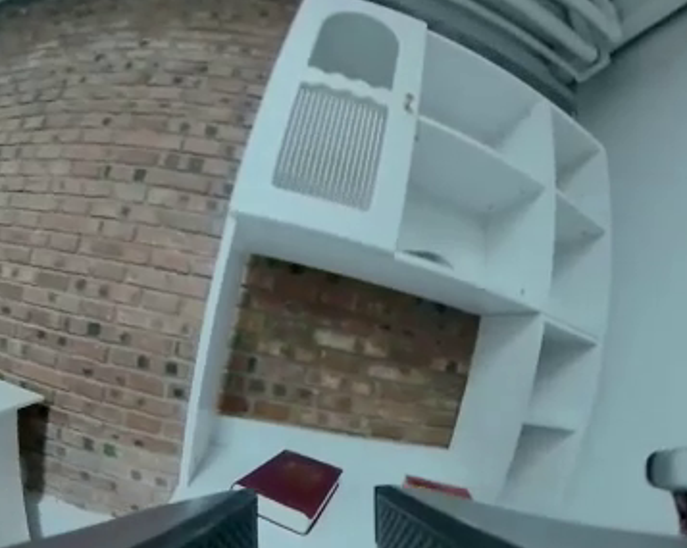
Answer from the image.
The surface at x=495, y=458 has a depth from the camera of 57.9 centimeters.
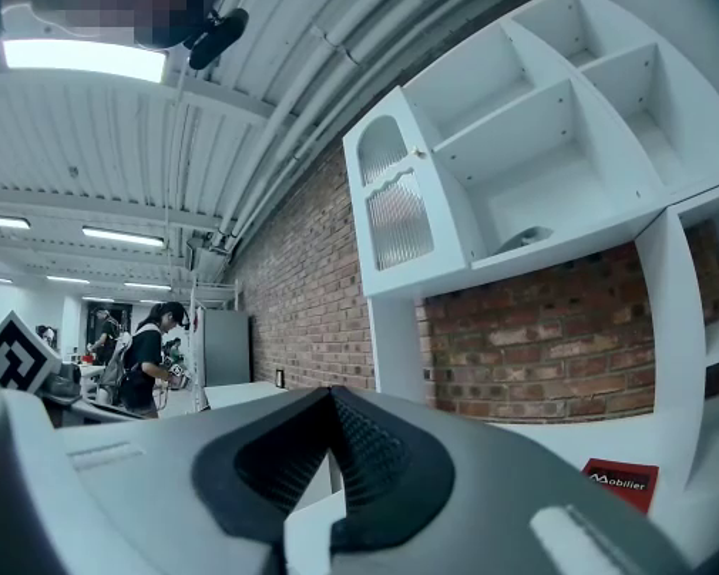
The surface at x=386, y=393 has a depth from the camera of 57.8 centimeters.
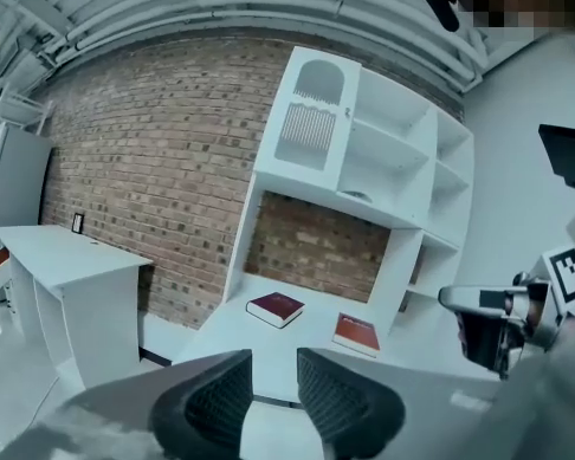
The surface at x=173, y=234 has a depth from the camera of 88.5 centimeters.
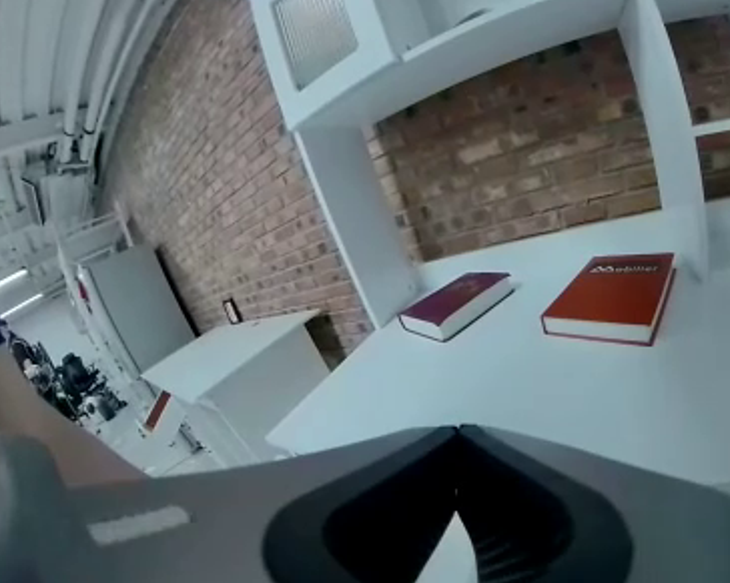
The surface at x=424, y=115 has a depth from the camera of 73.6 centimeters.
